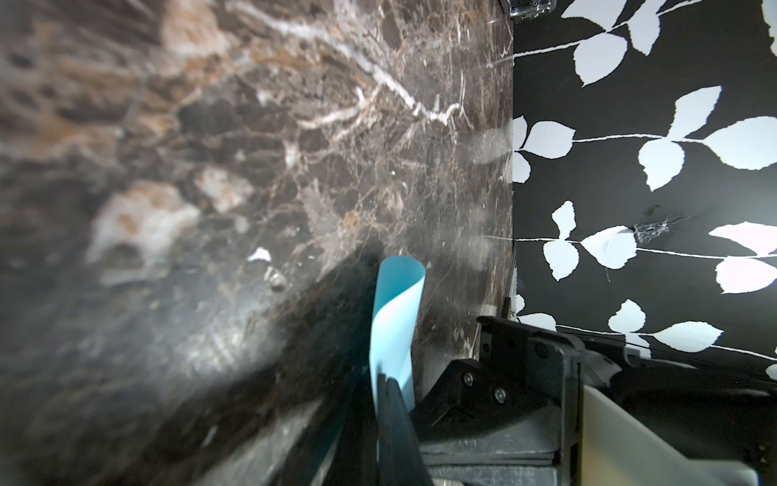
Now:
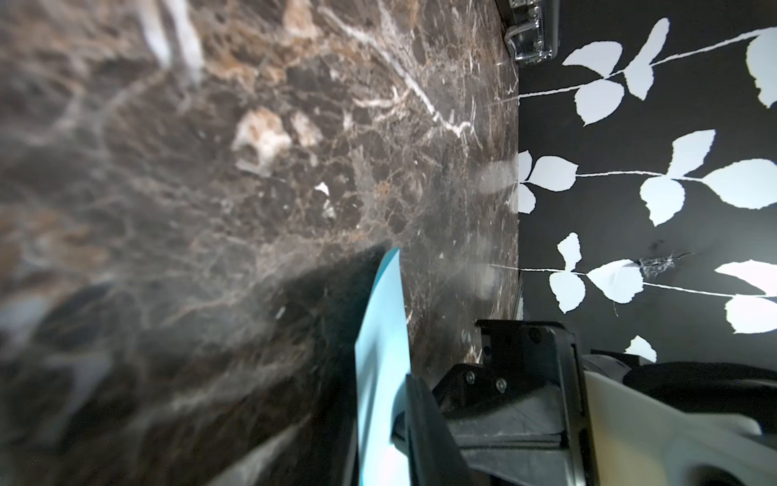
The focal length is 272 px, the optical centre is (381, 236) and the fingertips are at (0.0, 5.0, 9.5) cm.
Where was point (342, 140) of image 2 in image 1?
[285, 182]
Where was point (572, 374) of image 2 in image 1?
[573, 392]
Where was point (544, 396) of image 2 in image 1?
[543, 416]
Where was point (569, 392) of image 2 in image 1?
[568, 411]
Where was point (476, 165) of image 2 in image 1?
[467, 149]
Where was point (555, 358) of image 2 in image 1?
[560, 378]
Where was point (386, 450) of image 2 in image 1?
out of view
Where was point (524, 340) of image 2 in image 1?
[529, 353]
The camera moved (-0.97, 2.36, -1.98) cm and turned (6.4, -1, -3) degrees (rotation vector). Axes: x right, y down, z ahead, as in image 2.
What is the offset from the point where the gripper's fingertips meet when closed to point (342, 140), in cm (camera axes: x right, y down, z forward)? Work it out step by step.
Same point in image 1: (285, 182)
Lens distortion: small
Corrected for the turn = (285, 182) rotated by (-6.4, 1, 3) degrees = (294, 209)
Parallax in y = 209 - 140 = 69 px
Pixels from centre = 209 - 236 = -27 px
Depth = (focal length · move down - pixels from centre · move ahead) / parallax = (272 · 2.36 - (-27) · (-1.98)) / 69 = (641.92 - 53.46) / 69 = 588.46 / 69 = 8.5 cm
Right of the camera ≈ -1.2 cm
Down from the camera ≈ -2.8 cm
From the fingertips = (right, down, depth) - fingertips = (-1.2, -2.8, 8.5) - (0.0, 5.0, 9.5) = (-1.2, -7.8, -1.0) cm
Between the fingers? no
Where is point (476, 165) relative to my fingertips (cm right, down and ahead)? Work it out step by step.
Same point in image 1: (467, 149)
Lens distortion: small
Corrected for the turn = (467, 149) rotated by (-6.4, 1, 3) degrees = (473, 186)
Parallax in y = 186 - 165 = 21 px
Pixels from centre = 186 - 236 = -50 px
Depth = (focal length · move down - pixels from centre · move ahead) / parallax = (272 · 2.36 - (-50) · (-1.98)) / 21 = (641.92 - 99) / 21 = 542.92 / 21 = 25.9 cm
Right of the camera ≈ 9.1 cm
Down from the camera ≈ -6.3 cm
From the fingertips = (right, down, depth) - fingertips = (9.1, -6.3, 25.9) - (0.0, 5.0, 9.5) = (9.1, -11.3, 16.4) cm
Between the fingers? no
